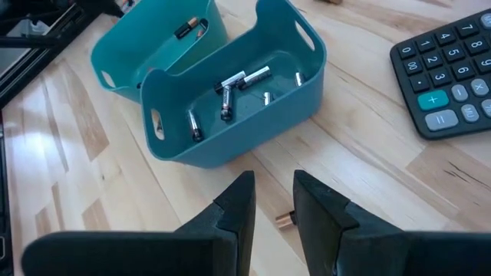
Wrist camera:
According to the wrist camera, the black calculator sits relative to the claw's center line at four centimetres up.
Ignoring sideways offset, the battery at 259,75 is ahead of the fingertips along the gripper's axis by twenty-four centimetres.
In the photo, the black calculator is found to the right of the gripper.
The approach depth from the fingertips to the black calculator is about sixteen centimetres.
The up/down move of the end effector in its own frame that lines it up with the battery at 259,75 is two centimetres up.
